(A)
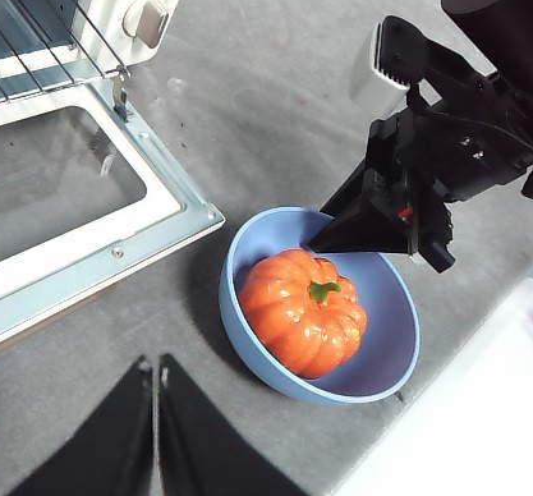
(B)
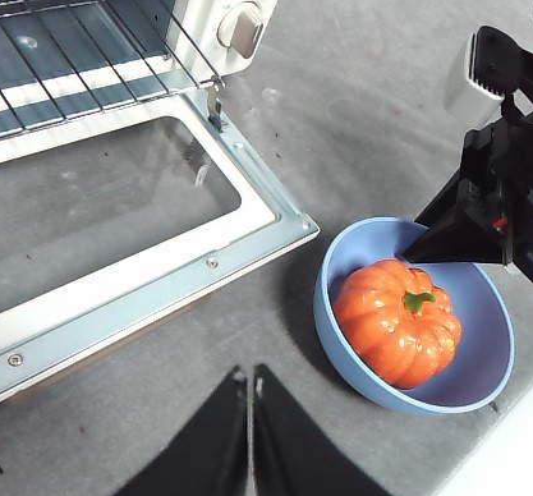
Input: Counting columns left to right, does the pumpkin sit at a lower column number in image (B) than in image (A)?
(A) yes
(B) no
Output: (B)
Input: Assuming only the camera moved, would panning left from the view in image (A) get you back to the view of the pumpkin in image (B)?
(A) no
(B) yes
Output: (B)
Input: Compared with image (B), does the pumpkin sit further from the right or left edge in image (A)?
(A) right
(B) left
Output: (A)
